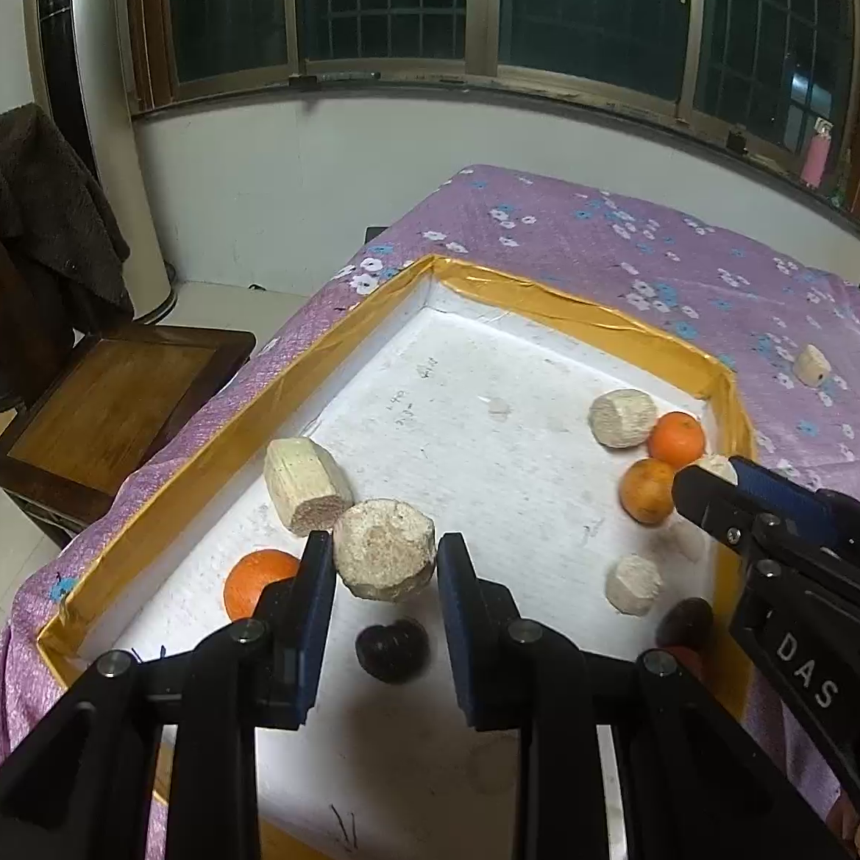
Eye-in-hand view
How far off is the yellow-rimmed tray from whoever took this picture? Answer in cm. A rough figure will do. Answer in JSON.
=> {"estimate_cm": 25}
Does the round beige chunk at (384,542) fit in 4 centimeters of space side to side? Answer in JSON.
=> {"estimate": true}
